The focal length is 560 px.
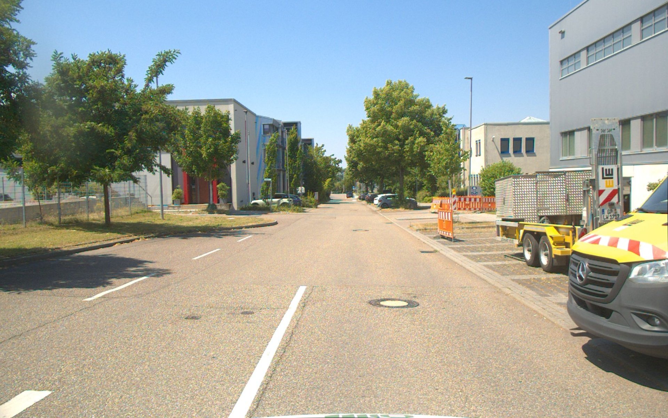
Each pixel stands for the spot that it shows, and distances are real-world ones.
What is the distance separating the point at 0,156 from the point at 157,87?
13.3 metres

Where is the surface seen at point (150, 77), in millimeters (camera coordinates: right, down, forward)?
(-7798, -5027, 23144)

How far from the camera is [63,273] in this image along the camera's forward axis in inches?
450

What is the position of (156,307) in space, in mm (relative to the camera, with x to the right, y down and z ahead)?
(-2633, 1393, 8089)

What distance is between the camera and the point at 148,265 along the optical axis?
13084mm

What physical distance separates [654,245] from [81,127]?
20.5 meters

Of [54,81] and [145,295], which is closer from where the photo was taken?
[145,295]

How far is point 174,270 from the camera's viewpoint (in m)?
12.3

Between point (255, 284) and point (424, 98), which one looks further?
point (424, 98)

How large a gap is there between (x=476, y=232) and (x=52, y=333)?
18.8 m

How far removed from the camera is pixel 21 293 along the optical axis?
30.0 ft

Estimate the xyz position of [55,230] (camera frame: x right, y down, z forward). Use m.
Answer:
(-10.30, 0.87, 20.38)

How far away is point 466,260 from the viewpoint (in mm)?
14214

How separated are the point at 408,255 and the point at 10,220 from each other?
15.7 m

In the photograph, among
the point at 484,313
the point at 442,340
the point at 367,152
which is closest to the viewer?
the point at 442,340

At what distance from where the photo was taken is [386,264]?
1376 centimetres

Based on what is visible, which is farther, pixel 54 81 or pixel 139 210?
pixel 139 210

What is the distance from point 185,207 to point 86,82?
2888cm

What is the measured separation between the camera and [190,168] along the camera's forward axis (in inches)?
1813

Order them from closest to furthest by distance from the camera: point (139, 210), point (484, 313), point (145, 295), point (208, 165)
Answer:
point (484, 313)
point (145, 295)
point (139, 210)
point (208, 165)

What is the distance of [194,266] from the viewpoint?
1314cm

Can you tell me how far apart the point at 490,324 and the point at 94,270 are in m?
8.80

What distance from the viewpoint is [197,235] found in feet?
75.0
